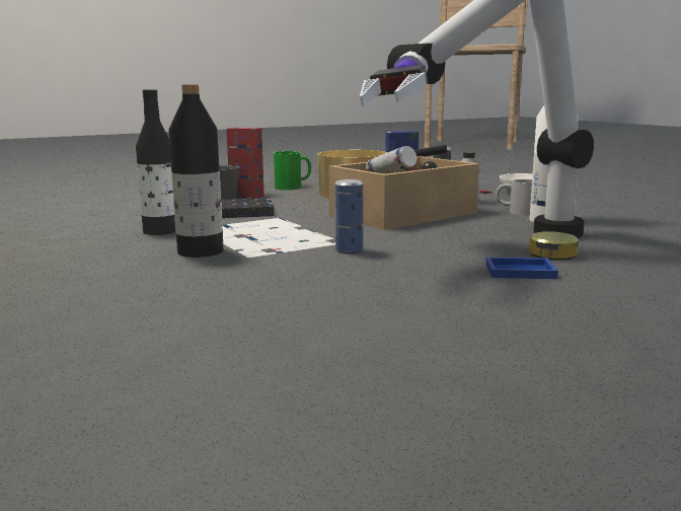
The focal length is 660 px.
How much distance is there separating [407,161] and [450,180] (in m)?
0.11

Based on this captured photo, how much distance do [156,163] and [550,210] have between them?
0.82m

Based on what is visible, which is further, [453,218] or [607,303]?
[453,218]

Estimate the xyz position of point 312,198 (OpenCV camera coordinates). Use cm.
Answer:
(-7.8, -15.9, 182.3)

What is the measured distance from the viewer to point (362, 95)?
1015 millimetres

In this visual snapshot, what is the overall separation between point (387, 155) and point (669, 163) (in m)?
1.48

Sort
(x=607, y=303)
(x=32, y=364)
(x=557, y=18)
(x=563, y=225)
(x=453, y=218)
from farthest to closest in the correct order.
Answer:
(x=453, y=218), (x=563, y=225), (x=557, y=18), (x=607, y=303), (x=32, y=364)

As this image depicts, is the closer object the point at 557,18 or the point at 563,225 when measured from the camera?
the point at 557,18

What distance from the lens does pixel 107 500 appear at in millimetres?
515

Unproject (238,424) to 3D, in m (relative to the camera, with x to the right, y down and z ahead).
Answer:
(-0.098, 0.162, 0.628)

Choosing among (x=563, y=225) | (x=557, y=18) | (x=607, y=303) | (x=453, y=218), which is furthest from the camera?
(x=453, y=218)

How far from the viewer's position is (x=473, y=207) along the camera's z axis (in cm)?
159.7

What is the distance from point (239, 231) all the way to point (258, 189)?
41.9 cm

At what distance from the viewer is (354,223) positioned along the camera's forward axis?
1.22 meters

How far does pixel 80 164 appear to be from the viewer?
8.510ft

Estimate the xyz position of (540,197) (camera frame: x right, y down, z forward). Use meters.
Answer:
(0.447, -0.130, 1.475)

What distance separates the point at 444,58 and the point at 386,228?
38.2 cm

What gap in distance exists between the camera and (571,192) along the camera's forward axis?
133.1cm

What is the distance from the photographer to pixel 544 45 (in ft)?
4.01

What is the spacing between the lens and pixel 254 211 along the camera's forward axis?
5.169ft

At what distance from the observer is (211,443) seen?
59.5cm

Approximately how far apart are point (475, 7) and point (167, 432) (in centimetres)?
93.6
